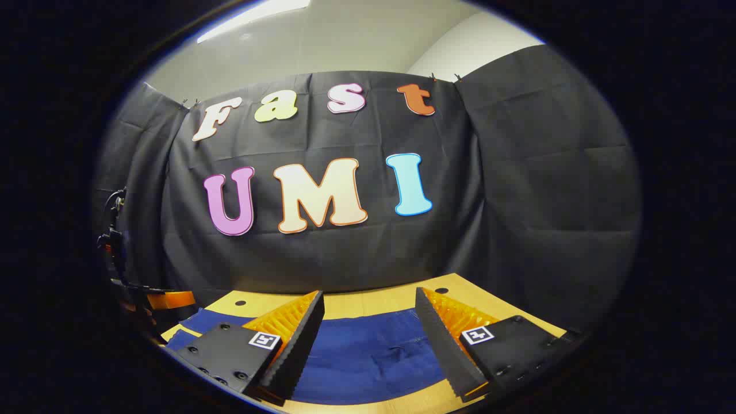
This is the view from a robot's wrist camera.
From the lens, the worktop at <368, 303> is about 23.6 inches away.
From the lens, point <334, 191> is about 29.0 inches away.
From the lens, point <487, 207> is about 35.5 inches away.
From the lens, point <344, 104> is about 32.4 inches away.
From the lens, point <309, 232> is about 27.9 inches away.
